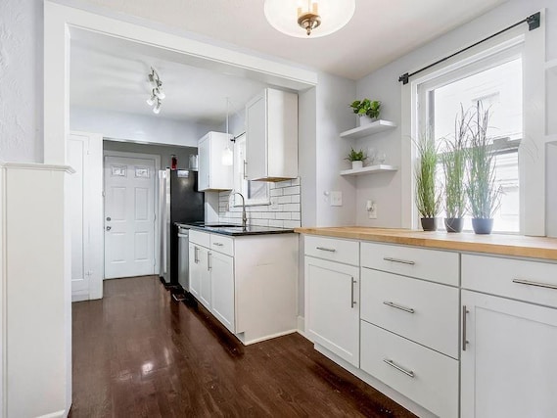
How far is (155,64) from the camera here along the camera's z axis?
283cm

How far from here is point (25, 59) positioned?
5.55ft

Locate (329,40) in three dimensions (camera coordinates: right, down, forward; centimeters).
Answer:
(38, -124, 223)

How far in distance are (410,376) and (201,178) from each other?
3.79 metres

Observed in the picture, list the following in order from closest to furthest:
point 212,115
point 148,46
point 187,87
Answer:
point 148,46 → point 187,87 → point 212,115

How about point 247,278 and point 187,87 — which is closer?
point 247,278

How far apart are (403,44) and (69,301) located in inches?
110

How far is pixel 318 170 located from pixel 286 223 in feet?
2.25

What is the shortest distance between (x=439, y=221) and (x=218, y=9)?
201 centimetres

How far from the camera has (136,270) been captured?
5208 mm

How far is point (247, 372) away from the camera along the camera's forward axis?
6.74ft

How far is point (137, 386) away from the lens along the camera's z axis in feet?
6.28

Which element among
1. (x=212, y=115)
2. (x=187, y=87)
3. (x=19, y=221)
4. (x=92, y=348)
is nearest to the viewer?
(x=19, y=221)

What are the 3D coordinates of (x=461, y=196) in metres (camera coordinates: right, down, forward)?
(1.11, -0.08, 1.80)

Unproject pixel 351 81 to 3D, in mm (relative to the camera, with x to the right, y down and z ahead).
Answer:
(708, -1223, 2899)

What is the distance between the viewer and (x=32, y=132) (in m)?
1.70

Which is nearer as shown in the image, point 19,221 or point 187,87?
point 19,221

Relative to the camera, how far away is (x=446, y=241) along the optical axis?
53.7 inches

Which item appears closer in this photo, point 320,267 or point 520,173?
point 520,173

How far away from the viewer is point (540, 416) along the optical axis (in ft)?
3.54

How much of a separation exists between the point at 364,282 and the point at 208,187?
2957 millimetres

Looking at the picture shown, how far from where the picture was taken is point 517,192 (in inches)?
69.6

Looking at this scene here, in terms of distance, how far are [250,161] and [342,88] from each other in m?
1.13
